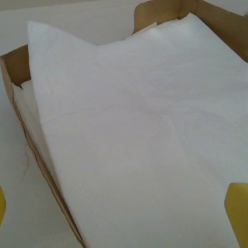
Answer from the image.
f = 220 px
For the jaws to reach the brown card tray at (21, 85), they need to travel 83 mm to the left, 8 mm up and 120 mm forward.
